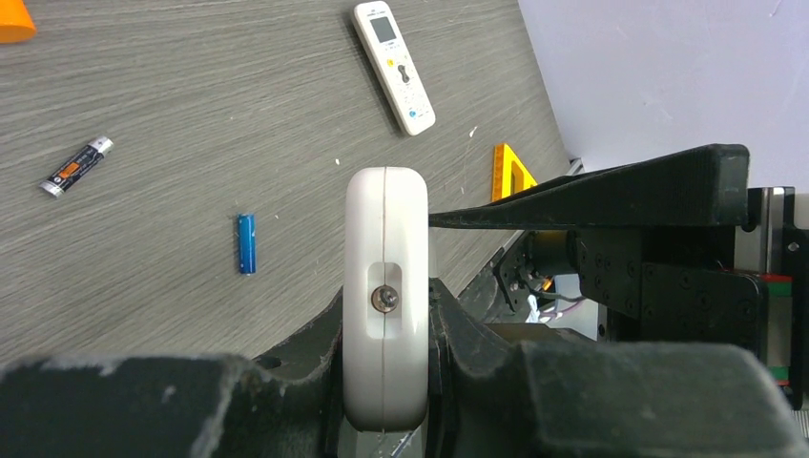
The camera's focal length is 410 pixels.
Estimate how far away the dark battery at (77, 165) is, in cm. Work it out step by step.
Physical size ≈ 4.2 cm
Endpoints: (47, 192), (109, 139)
Size in the image = √((109 − 47)² + (192 − 139)²) = 82 px
Depth = focal length × physical size / size in the image = 410 × 4.2 / 82 = 21.0 cm
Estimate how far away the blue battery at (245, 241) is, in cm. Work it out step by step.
Physical size ≈ 4.2 cm
Endpoints: (245, 214), (247, 274)
Size in the image = √((247 − 245)² + (274 − 214)²) = 60 px
Depth = focal length × physical size / size in the image = 410 × 4.2 / 60 = 28.7 cm
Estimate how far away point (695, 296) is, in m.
0.130
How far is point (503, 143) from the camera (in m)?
0.565
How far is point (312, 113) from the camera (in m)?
0.352
